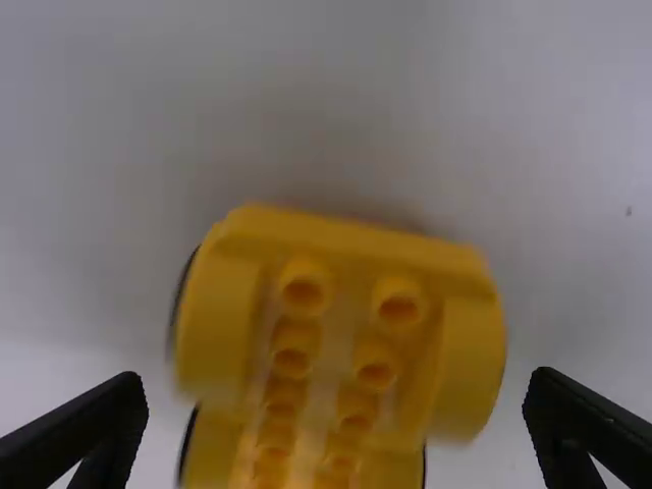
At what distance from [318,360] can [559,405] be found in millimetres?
51

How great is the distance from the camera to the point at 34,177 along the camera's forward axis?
0.276ft

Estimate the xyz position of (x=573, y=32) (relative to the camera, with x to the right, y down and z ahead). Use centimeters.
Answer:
(3.9, -3.6, 6.5)

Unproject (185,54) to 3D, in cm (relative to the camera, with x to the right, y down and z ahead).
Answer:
(-2.6, -3.4, 7.0)

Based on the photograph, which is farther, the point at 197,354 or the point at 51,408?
the point at 51,408

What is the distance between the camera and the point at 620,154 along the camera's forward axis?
0.07 metres

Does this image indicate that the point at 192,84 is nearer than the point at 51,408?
Yes

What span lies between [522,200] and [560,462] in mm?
55

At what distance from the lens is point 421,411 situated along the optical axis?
0.07 metres

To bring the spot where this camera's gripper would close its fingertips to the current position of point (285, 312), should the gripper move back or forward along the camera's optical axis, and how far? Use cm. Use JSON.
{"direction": "back", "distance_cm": 2.8}

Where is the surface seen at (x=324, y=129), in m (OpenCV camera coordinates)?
(-0.002, -0.023, 0.076)

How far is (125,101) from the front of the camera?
75 millimetres

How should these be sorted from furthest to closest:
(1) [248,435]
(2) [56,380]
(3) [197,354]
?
1. (2) [56,380]
2. (1) [248,435]
3. (3) [197,354]

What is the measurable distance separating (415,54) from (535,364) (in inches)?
3.37

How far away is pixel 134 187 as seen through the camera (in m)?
0.08

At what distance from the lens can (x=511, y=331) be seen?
10.1 centimetres

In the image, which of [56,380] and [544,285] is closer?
[544,285]

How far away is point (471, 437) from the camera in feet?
0.23

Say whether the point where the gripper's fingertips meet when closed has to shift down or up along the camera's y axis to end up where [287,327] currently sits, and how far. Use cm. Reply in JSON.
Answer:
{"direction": "up", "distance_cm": 2.1}

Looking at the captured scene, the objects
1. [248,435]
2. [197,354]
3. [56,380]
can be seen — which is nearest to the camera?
[197,354]

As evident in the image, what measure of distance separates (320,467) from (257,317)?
0.155 feet

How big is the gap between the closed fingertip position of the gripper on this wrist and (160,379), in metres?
0.06

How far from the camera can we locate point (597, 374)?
108 mm

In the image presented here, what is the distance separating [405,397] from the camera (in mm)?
75

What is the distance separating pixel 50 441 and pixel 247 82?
0.07 metres

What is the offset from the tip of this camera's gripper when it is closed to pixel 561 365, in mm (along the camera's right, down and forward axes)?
(61, -3, 12)
